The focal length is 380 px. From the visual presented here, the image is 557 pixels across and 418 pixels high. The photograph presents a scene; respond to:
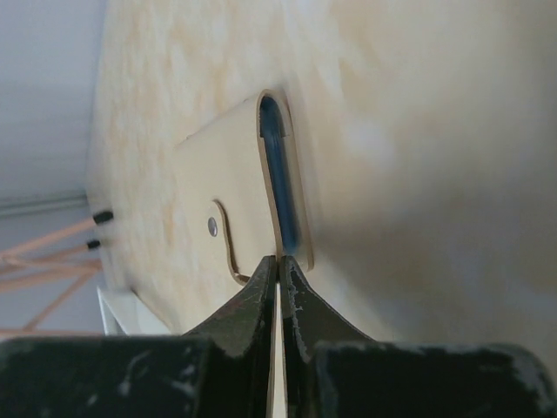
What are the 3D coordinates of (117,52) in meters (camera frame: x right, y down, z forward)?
(-0.167, -0.162, 0.394)

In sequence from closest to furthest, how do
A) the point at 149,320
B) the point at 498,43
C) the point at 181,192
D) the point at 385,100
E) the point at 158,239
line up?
the point at 498,43
the point at 385,100
the point at 181,192
the point at 158,239
the point at 149,320

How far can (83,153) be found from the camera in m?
0.714

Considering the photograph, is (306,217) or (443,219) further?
(306,217)

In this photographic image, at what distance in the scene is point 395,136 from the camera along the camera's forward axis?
0.369ft

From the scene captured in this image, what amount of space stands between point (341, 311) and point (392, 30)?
10.1 centimetres

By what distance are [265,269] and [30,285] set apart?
0.850 m

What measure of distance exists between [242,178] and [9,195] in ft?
2.692

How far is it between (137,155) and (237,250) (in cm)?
24.1

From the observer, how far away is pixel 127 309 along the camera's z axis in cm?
47.3

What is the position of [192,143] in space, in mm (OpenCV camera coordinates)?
(-50, -39, 224)

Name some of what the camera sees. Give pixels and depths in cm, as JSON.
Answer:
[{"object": "card holder", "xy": [222, 175], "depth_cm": 19.1}]

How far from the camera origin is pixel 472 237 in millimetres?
97

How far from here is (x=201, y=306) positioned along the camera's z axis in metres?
0.293

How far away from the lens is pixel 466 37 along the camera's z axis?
3.55 inches

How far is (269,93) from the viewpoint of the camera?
0.505ft

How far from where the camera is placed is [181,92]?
0.257 meters

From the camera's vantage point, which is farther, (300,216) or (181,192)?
(181,192)
